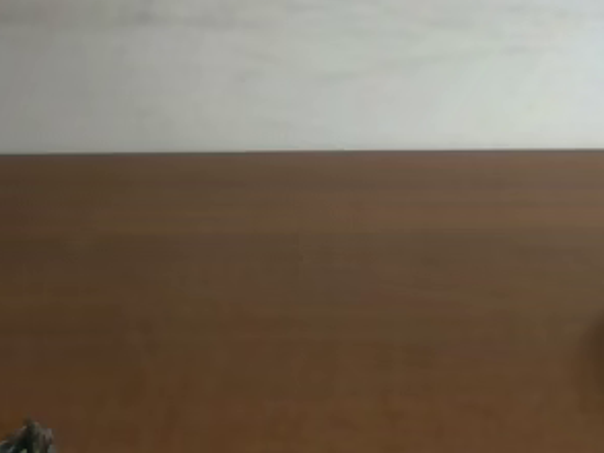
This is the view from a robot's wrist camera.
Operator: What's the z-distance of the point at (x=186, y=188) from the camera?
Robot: 57.5 centimetres
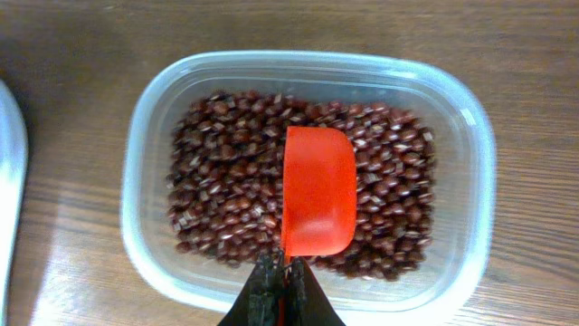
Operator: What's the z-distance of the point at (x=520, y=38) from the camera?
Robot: 19.3 centimetres
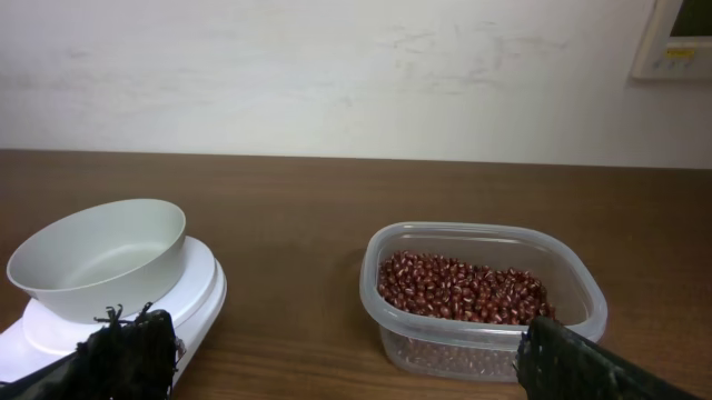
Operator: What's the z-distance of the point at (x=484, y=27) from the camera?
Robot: 51.6 centimetres
